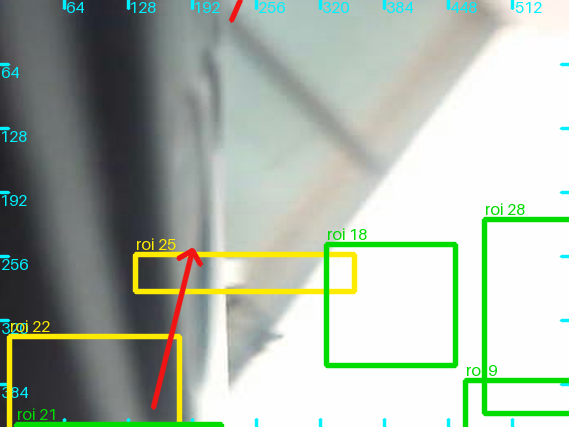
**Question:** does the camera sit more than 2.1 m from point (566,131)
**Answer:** no

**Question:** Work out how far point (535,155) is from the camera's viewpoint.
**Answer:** about 0.859 m

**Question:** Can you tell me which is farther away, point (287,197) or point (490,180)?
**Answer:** point (287,197)

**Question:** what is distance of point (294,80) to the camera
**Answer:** about 2.900 m

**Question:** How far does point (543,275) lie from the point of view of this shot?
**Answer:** about 0.685 m

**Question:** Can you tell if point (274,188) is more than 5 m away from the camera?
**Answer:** no

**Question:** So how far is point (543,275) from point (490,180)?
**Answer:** about 0.233 m

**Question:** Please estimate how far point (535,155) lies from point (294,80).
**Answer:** about 2.106 m

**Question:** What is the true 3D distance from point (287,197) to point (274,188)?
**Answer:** about 0.062 m

